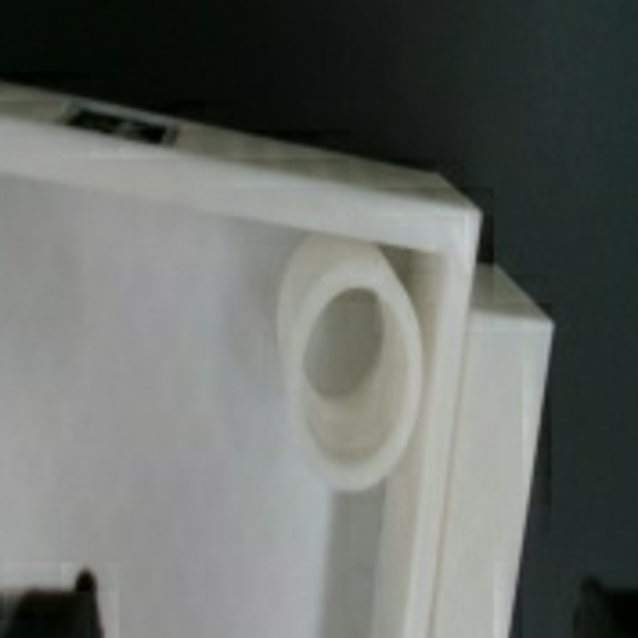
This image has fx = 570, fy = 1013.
[INFO] Euclidean the empty round socket at column 358, row 355–the surface at column 592, row 19 (metres): 0.08
[INFO] the empty round socket at column 358, row 355 z-depth (metres): 0.16
[INFO] depth reading for the surface at column 279, row 91 (metres): 0.15
[INFO] depth to the surface at column 603, row 362 (metres): 0.18
[INFO] dist the surface at column 564, row 636 to the surface at column 603, row 362 (metres): 0.05
[INFO] measured distance the surface at column 279, row 91 to the surface at column 189, row 337 (metres): 0.04
[INFO] the surface at column 592, row 19 distance from lens (metres): 0.16
